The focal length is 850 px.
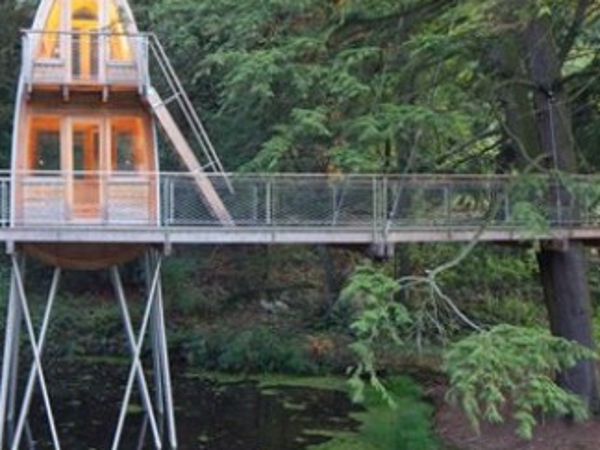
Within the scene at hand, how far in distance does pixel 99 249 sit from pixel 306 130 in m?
3.82

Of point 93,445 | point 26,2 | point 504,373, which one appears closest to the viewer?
point 504,373

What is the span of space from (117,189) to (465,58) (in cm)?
537

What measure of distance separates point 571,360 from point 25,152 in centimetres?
778

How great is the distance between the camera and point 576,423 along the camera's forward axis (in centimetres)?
1231

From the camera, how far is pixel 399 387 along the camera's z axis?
1617cm

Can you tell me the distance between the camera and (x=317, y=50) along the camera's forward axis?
39.2ft

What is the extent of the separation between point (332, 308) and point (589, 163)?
707 cm

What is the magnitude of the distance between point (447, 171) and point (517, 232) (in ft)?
8.31

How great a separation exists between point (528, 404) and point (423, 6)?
6560 millimetres

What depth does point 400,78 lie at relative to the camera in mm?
12376

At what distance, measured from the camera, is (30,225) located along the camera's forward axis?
11256 mm

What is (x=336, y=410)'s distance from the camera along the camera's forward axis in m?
14.9

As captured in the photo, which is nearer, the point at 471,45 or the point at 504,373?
the point at 504,373

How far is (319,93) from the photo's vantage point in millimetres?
12075

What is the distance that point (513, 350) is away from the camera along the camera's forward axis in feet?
29.9

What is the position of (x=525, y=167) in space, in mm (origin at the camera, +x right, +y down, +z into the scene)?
(3253, -823, 12881)

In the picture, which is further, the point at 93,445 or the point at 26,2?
the point at 26,2

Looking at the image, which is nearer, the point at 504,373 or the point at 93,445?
the point at 504,373

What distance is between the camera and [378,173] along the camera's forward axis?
42.1 ft

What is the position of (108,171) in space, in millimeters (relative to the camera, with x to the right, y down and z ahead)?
(-2738, -770, 12040)

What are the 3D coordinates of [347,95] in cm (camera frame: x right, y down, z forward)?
(57, -158, 1067)

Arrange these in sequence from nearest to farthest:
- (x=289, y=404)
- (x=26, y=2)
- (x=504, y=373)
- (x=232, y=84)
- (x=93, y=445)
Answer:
(x=504, y=373) → (x=232, y=84) → (x=93, y=445) → (x=289, y=404) → (x=26, y=2)
